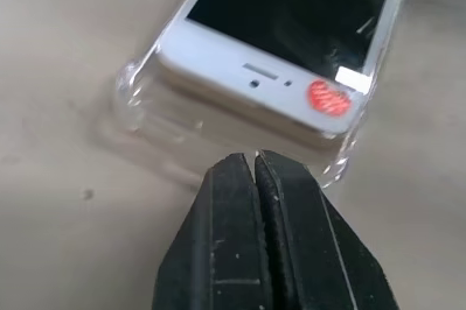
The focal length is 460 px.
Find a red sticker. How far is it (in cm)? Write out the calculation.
Location: (331, 96)
Opposite edges: (307, 88), (346, 111)
Size in the image = sqrt((346 - 307)**2 + (111 - 88)**2) = 45 px
Real size ~ 1.1 cm
Distance = focal length * real size / size in the image = 460 * 1.1 / 45 = 11.2 cm
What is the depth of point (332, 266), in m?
0.062
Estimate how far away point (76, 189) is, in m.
0.098
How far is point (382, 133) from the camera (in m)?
0.118
